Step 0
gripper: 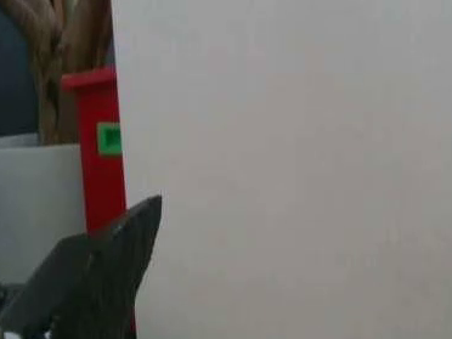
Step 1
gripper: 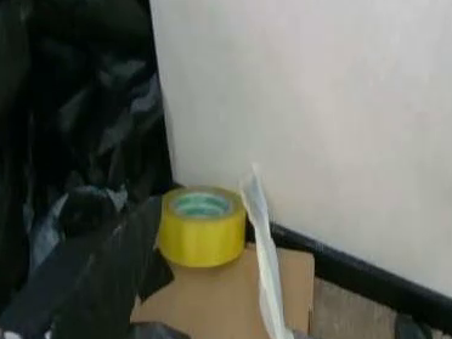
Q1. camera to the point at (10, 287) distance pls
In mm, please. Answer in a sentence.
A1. The depth of the point at (10, 287) is 428 millimetres.

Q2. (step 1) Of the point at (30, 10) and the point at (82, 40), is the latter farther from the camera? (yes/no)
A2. Yes

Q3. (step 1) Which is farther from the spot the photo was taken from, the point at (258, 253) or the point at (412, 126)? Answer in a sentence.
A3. Between the point at (412, 126) and the point at (258, 253), the one that lies farther from the camera is the point at (258, 253).

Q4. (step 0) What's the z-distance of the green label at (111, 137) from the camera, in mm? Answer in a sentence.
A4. The distance between the lens and the green label at (111, 137) is 695 millimetres.

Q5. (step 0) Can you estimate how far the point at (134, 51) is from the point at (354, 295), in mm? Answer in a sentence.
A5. Between the point at (354, 295) and the point at (134, 51), the distance is 347 millimetres.

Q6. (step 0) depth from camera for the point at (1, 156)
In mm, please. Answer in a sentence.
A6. The point at (1, 156) lies at roughly 788 millimetres from the camera.

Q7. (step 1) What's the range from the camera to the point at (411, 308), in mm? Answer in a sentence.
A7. The photo places the point at (411, 308) at a depth of 512 millimetres.

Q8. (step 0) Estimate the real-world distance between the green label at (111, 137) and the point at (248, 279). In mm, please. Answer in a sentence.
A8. The Euclidean distance from the green label at (111, 137) to the point at (248, 279) measures 332 millimetres.

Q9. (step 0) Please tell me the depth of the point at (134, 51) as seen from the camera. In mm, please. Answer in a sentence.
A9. The point at (134, 51) is at a depth of 511 millimetres.

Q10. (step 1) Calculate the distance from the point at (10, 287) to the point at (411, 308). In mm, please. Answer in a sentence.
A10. As the crow flies, the point at (10, 287) to the point at (411, 308) is 487 millimetres.

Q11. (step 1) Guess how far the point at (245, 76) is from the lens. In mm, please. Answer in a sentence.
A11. The distance from the camera to the point at (245, 76) is 492 millimetres.

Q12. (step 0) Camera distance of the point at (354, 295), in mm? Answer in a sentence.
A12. From the lens, the point at (354, 295) is about 445 millimetres away.

